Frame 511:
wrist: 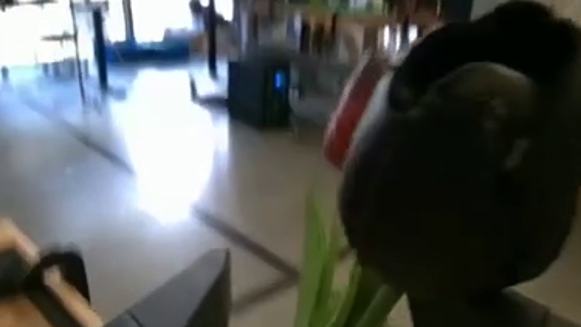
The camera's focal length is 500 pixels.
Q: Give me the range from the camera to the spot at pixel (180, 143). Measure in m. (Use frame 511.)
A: 3.25 meters
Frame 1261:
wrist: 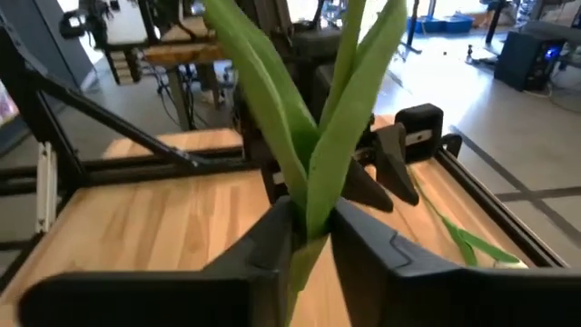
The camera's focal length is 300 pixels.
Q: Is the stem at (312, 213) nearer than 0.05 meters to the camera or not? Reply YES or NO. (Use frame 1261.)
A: NO
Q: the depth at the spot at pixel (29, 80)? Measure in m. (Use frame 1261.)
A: 0.45 meters
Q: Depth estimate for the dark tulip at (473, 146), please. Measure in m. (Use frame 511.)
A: 0.08 meters
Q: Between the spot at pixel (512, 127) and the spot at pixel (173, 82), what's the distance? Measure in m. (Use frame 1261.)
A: 2.47 meters
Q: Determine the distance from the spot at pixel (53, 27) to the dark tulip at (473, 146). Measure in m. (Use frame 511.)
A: 4.85 meters
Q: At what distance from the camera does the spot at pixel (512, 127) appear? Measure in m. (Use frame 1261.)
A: 2.28 meters
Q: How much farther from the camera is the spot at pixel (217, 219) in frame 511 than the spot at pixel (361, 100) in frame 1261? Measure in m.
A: 2.29 meters
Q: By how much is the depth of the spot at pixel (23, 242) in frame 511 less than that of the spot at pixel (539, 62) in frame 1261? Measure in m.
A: 2.04 meters
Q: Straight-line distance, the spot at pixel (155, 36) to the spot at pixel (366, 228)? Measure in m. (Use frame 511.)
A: 5.23 meters
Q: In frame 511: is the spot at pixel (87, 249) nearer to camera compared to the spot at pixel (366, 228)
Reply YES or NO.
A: NO
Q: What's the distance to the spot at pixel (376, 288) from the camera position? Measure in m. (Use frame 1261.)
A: 0.07 meters
